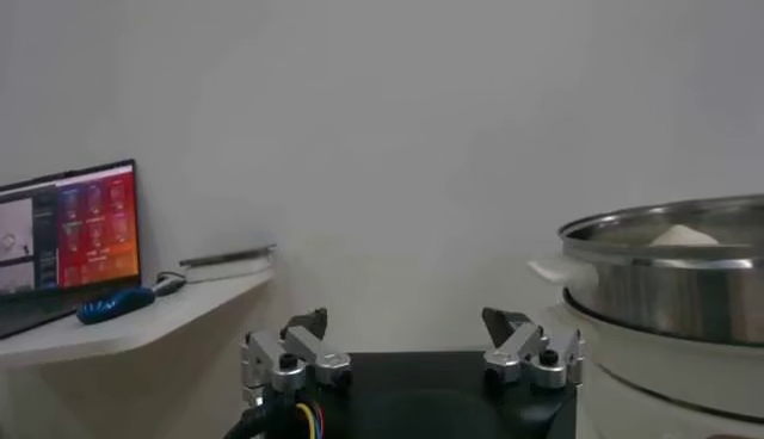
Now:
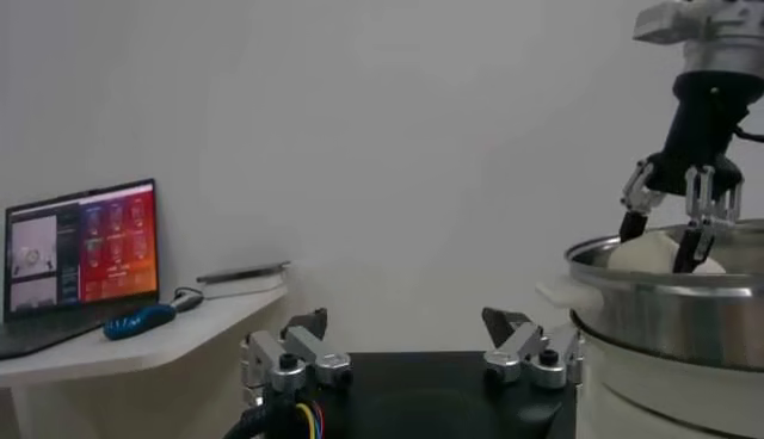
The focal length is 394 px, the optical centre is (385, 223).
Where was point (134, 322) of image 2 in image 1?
[109, 305]
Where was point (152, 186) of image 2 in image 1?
[132, 167]
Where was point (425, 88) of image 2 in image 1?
[415, 64]
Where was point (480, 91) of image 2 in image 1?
[472, 66]
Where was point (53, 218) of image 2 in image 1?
[28, 201]
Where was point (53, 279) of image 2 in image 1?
[30, 264]
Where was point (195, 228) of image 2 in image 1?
[178, 210]
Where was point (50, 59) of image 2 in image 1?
[20, 32]
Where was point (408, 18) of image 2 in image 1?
out of view
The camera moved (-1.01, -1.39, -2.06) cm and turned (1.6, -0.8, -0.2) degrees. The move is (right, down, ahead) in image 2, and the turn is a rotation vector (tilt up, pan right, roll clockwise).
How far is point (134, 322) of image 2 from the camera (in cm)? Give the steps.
Match in image 1: (109, 305)
Lens distortion: small
Without the rotation = (109, 305) rotated by (-1.6, 0.8, 0.2) degrees = (115, 315)
Disparity in x = 115 − 134 = -19 px
Pixels from centre = 115 − 385 = -270 px
Depth = (focal length × move right − pixels from centre × move ahead) ÷ disparity = (394 × (-1.01) − (-270) × (-2.06)) ÷ (-19) = (-397.94 − 556.2) ÷ (-19) = -954.14 ÷ (-19) = 50.2 cm
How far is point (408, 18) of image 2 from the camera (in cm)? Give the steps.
Match in image 1: out of view, so can't triangulate
Depth by eye ≈ 68.4 cm
